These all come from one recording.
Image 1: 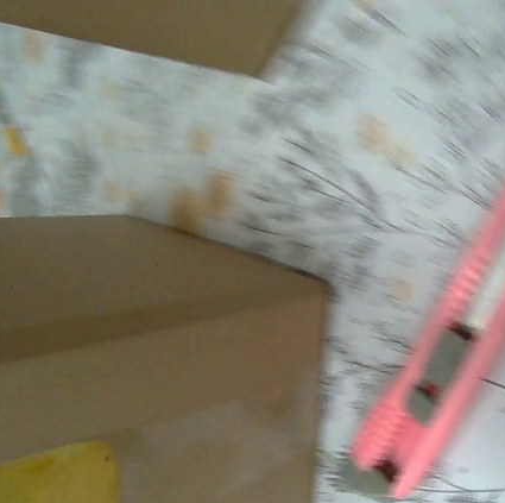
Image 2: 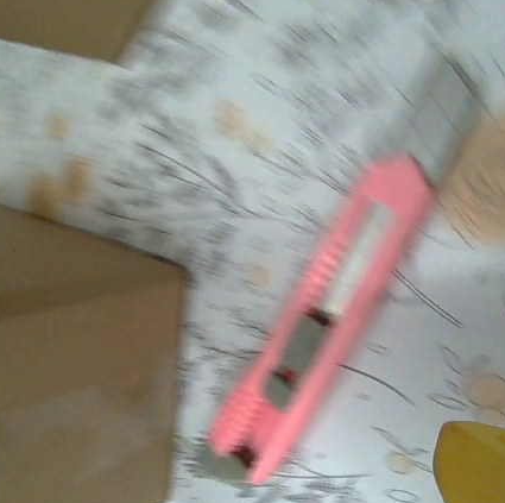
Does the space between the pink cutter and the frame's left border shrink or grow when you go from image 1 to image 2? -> shrink
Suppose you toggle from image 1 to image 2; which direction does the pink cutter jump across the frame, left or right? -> left
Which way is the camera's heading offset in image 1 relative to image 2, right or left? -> left
